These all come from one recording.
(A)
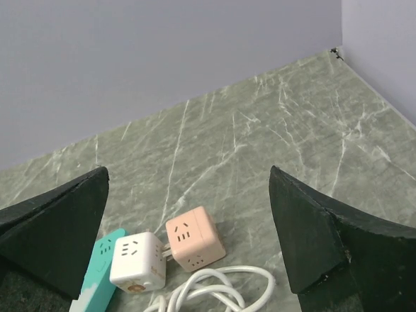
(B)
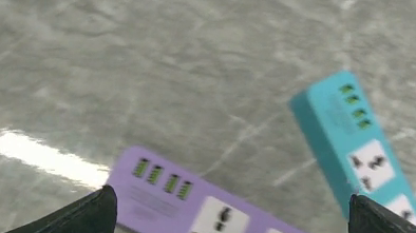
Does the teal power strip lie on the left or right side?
right

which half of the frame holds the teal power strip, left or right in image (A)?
left

